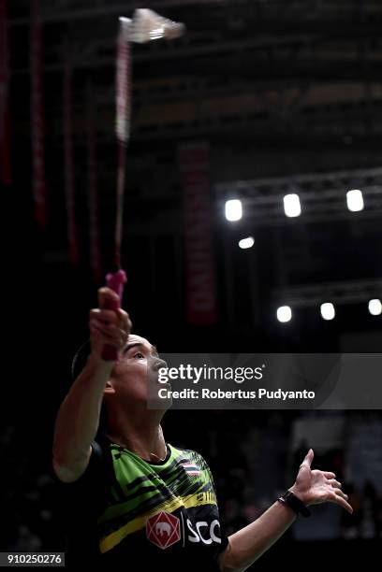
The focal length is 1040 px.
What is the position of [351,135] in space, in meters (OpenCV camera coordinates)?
(2.67, -2.52, 17.23)

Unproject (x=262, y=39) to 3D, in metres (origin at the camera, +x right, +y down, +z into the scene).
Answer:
(1.04, -3.59, 15.05)

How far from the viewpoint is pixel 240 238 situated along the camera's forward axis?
20.8 meters

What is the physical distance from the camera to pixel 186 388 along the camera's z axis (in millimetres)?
3445

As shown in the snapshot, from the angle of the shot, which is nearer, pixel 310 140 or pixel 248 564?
pixel 248 564

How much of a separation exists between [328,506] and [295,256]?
5884mm

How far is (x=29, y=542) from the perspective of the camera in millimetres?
13266

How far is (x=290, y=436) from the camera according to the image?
1898 cm

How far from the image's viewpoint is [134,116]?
656 inches

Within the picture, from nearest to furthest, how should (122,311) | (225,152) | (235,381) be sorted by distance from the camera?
1. (122,311)
2. (235,381)
3. (225,152)

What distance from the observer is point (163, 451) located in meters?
3.04

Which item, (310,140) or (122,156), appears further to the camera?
(310,140)

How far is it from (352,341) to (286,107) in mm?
4896

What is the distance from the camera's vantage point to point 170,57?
50.2 ft

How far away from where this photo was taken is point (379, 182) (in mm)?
14016

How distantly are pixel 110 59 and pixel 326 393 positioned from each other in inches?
471

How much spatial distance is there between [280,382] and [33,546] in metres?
10.2

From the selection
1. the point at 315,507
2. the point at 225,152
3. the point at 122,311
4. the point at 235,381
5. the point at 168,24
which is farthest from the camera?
the point at 225,152

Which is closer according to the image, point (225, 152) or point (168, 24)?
point (168, 24)

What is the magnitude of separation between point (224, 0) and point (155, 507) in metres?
11.9

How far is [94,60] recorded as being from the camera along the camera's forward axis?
15.0 metres

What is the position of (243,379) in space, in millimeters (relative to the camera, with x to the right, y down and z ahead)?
(179, 318, 3500)

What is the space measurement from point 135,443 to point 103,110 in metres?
15.0
